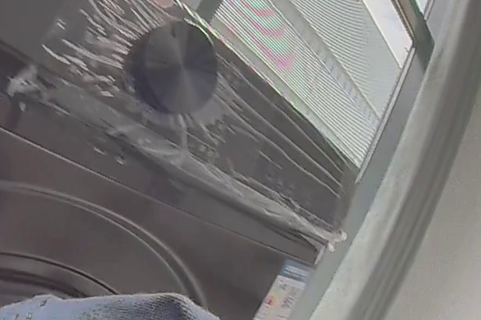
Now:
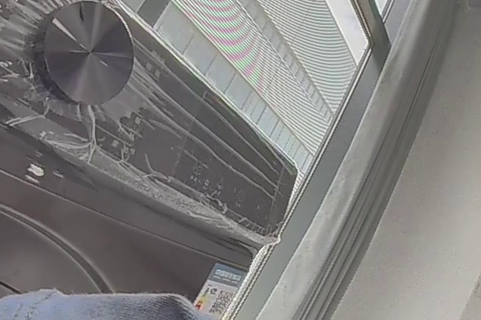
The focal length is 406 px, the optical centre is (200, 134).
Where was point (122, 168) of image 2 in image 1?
[208, 171]
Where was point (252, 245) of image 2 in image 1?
[320, 242]
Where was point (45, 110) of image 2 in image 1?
[144, 120]
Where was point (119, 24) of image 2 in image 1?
[204, 39]
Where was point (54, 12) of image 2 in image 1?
[150, 32]
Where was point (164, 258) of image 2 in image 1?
[244, 256]
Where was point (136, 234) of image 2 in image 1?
[219, 233]
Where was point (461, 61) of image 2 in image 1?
out of view
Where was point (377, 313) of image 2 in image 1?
[430, 315]
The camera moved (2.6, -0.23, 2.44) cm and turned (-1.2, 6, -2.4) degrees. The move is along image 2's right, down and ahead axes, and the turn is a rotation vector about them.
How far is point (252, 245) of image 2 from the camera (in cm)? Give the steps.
In image 1: (320, 242)
Lens distortion: too large to triangulate
Depth ≈ 39.9 cm
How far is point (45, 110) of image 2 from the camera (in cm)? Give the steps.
In image 1: (144, 120)
Lens distortion: too large to triangulate
Depth ≈ 21.5 cm
